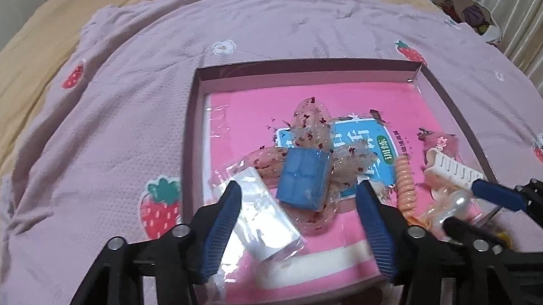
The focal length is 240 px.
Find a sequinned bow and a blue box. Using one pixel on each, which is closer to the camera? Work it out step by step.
Sequinned bow: pixel (309, 122), depth ≈ 20.3 cm
Blue box: pixel (305, 177), depth ≈ 16.3 cm
Compare the depths: 16.3 < 20.3
Closer: blue box
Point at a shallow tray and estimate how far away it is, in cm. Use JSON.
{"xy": [195, 114], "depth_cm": 21.5}
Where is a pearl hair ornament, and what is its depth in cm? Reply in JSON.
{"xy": [455, 203], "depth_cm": 16.4}
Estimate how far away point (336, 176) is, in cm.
18.2
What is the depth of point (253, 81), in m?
0.260
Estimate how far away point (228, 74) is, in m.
0.247
